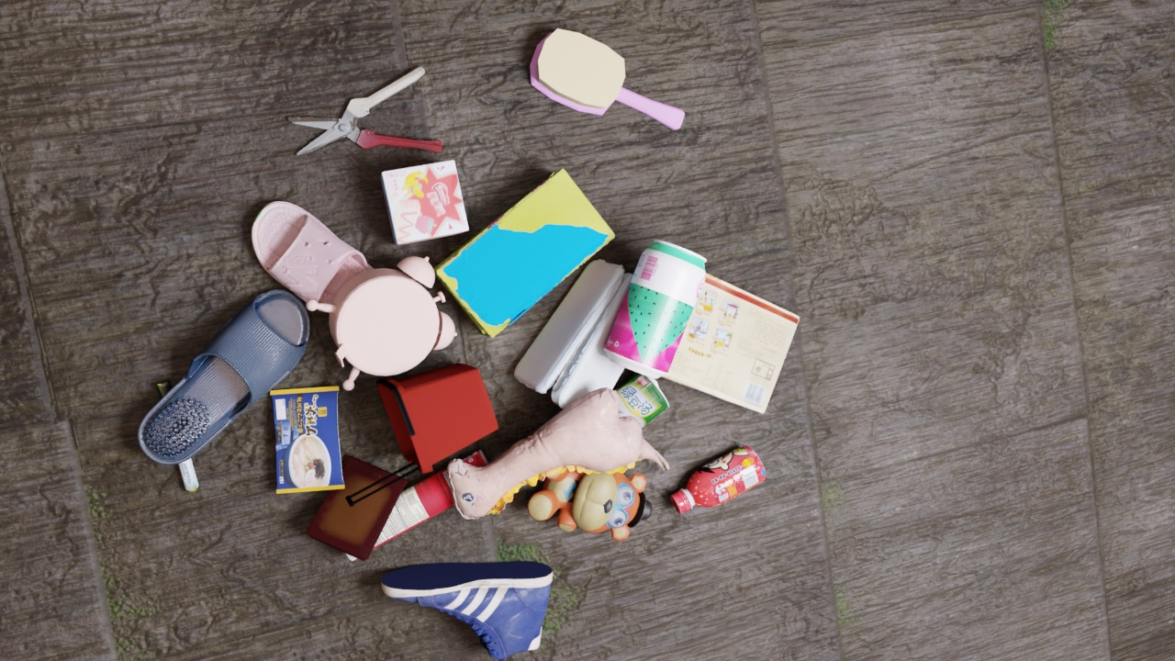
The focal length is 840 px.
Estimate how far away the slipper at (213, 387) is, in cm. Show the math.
Edges: (148, 457), (302, 303)
Physical size parallel to the image plane ≈ 27.0 cm
Size in pixels = √((302 - 148)² + (457 - 303)²) = 218 px
Distance from the camera = focal length · physical size / size in pixels = 840 · 27.0 / 218 = 104.0 cm
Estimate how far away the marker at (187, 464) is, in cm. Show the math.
Edges: (162, 381), (193, 492)
Physical size parallel to the image plane ≈ 14.6 cm
Size in pixels = √((193 - 162)² + (492 - 381)²) = 115 px
Distance from the camera = focal length · physical size / size in pixels = 840 · 14.6 / 115 = 106.6 cm
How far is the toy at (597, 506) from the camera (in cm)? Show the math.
Edges: (526, 506), (652, 508)
Physical size parallel to the image plane ≈ 17.5 cm
Size in pixels = √((652 - 526)² + (508 - 506)²) = 126 px
Distance from the camera = focal length · physical size / size in pixels = 840 · 17.5 / 126 = 116.7 cm
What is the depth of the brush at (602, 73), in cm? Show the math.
Edges: (533, 53), (684, 119)
Physical size parallel to the image plane ≈ 22.6 cm
Size in pixels = √((684 - 533)² + (119 - 53)²) = 165 px
Distance from the camera = focal length · physical size / size in pixels = 840 · 22.6 / 165 = 115.1 cm
